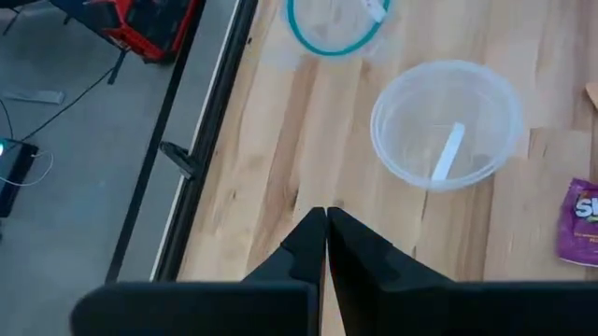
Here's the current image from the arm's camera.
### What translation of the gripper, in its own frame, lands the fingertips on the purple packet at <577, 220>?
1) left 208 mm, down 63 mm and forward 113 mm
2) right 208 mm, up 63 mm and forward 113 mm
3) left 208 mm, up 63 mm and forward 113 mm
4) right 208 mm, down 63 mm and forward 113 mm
4

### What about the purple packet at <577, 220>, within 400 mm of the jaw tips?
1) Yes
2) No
1

